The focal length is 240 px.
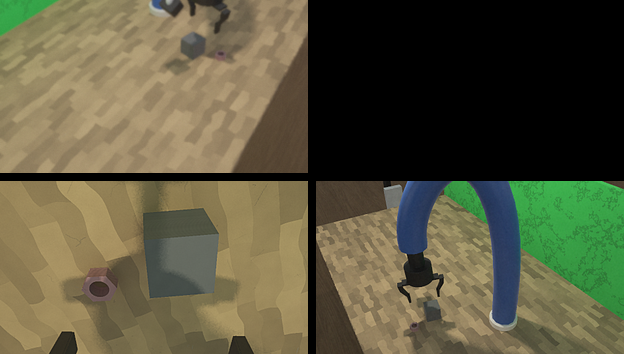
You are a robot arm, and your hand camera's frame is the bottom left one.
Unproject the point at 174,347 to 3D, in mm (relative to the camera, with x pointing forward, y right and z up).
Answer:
(270, 23, -90)

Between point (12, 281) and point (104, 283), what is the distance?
77 mm

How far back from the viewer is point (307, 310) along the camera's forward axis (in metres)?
0.248

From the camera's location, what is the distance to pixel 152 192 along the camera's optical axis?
177 millimetres

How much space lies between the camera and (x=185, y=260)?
6.13 inches

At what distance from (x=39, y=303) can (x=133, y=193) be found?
135mm

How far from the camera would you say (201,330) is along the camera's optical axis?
0.840 feet

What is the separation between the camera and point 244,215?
0.189 m

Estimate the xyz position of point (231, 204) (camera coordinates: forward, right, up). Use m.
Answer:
(0.184, 0.058, 0.047)

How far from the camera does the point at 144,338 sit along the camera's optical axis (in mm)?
259

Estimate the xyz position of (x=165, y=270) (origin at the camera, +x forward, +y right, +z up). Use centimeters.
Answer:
(15.9, 0.7, -0.2)

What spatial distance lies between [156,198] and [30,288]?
0.448 ft

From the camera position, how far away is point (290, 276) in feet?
0.732

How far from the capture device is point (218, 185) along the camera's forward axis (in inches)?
6.94

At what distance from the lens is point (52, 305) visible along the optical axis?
22.9 centimetres

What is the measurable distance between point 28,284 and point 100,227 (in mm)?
85
